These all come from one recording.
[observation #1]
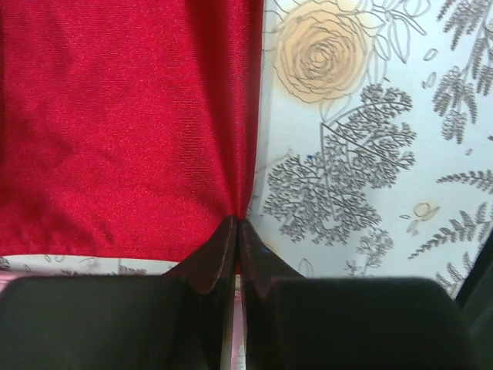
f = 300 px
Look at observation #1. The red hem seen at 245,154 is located 35mm from the end effector's fingertips.
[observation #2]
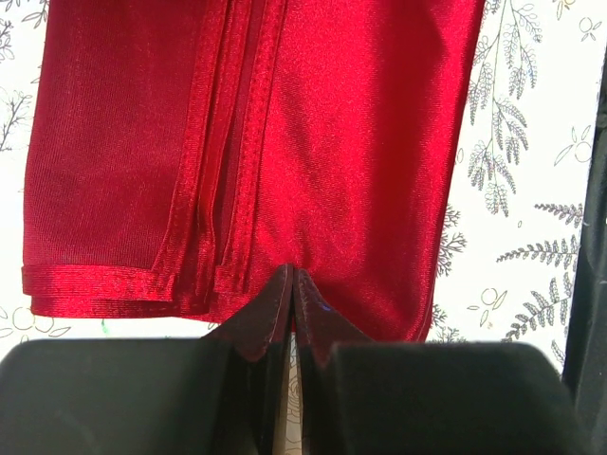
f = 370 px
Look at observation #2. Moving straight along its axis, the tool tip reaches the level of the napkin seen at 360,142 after 37mm.
